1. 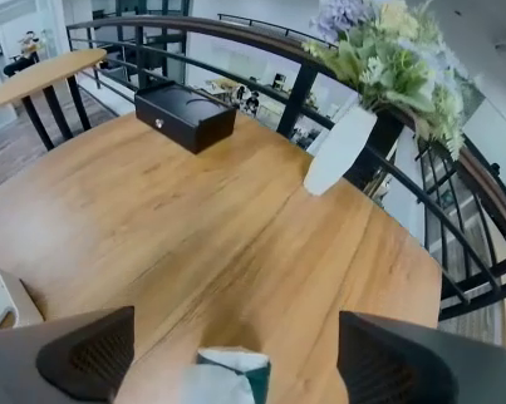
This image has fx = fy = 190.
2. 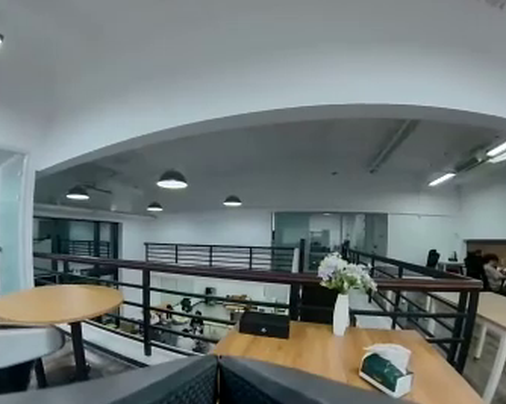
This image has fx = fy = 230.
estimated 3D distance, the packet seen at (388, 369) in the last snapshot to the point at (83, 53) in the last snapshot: 4.061 m.
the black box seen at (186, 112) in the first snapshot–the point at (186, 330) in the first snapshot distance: 0.439 m.
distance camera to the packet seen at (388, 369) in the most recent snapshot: 0.557 m.
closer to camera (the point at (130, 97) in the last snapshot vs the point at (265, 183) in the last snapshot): The point at (130, 97) in the last snapshot.
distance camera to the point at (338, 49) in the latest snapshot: 1.638 m.
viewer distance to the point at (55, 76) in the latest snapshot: 2.496 m.
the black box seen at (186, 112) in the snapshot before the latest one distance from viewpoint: 0.410 m.
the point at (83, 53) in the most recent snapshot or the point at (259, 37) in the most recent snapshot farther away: The point at (83, 53) in the most recent snapshot.
